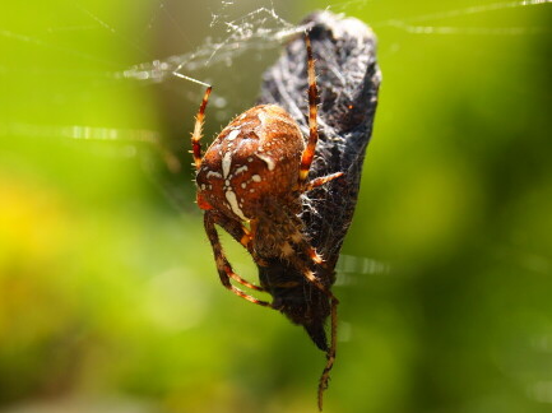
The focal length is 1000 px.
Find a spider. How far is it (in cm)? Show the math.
Location: (265, 198)
Opposite edges: (247, 111), (319, 407)
Size in pixels = sqrt((319 - 247)**2 + (407 - 111)**2) = 305 px
Physical size ~ 2.9 cm
Distance from the camera = focal length * physical size / size in pixels = 1000 * 2.9 / 305 = 9.5 cm
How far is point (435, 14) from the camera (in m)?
0.132
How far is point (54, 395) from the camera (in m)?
0.139
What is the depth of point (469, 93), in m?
0.129
